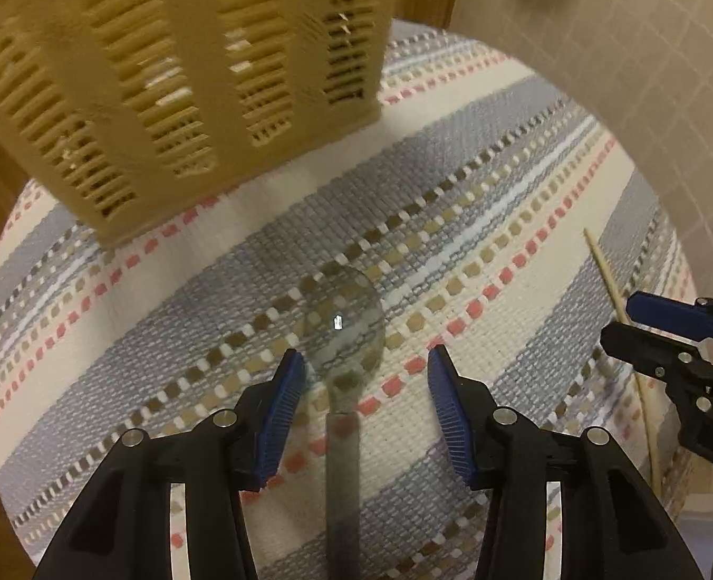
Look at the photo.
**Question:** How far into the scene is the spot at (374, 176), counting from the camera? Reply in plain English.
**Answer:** Close to 16.6 cm.

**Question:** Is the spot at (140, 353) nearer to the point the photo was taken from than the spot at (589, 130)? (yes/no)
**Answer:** Yes.

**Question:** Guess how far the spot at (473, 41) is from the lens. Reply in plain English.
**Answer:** Looks like 22.9 cm.

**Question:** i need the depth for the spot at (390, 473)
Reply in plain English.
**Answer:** Its depth is about 12.0 cm.

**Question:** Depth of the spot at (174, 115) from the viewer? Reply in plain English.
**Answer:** 10.2 cm.

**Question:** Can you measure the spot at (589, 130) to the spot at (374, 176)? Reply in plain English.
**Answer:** It's about 21.0 cm.

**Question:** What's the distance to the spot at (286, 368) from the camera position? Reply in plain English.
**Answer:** Somewhere near 10.5 cm.

